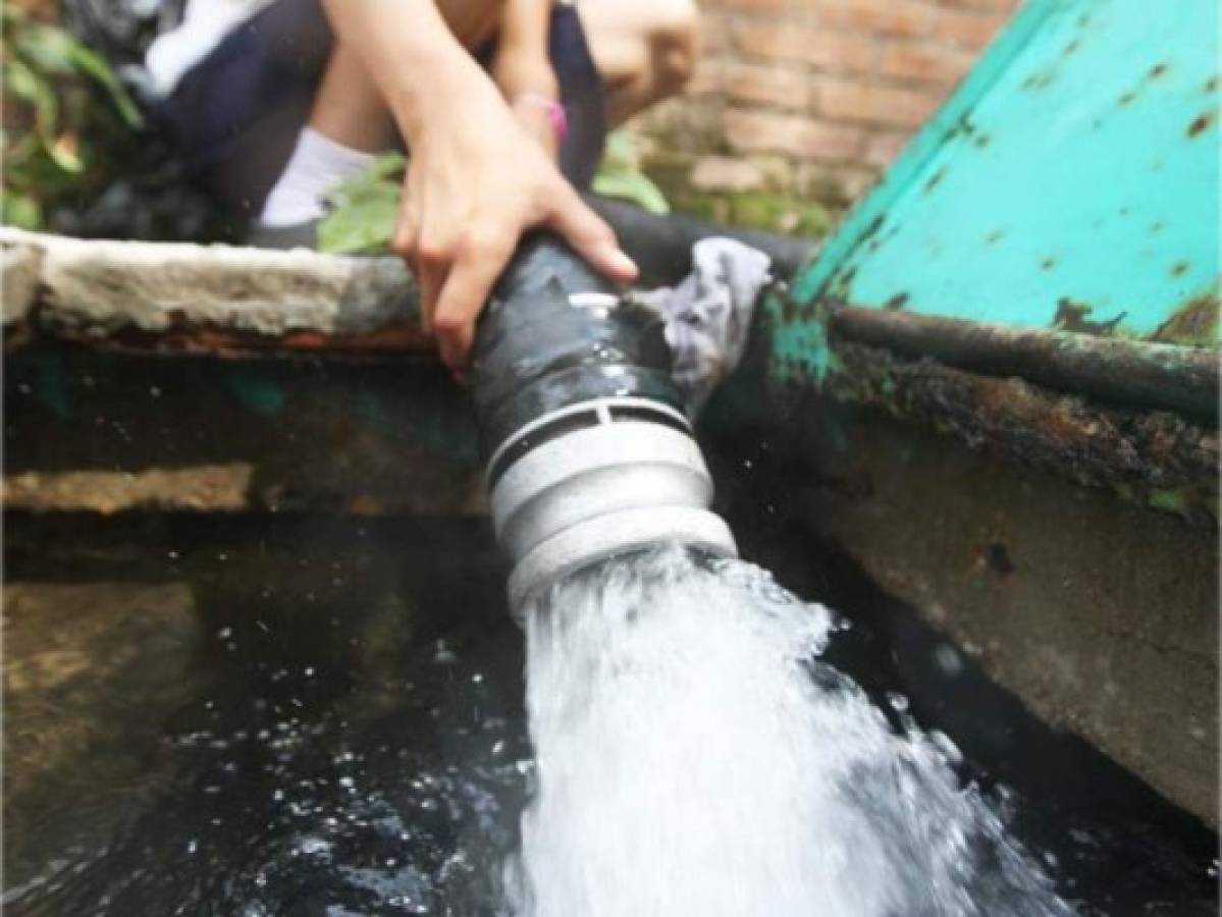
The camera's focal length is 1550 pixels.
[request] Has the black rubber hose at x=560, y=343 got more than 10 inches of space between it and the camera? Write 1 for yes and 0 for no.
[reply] 1
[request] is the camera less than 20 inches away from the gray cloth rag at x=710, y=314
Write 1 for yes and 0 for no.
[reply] 0
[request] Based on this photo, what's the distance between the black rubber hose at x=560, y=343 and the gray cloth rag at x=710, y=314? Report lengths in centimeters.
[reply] 16.5 centimeters
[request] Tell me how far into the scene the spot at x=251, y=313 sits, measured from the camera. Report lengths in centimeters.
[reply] 70.4 centimeters
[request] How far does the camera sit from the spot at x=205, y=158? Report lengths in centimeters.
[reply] 87.9 centimeters
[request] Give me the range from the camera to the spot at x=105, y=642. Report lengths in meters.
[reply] 0.676 meters
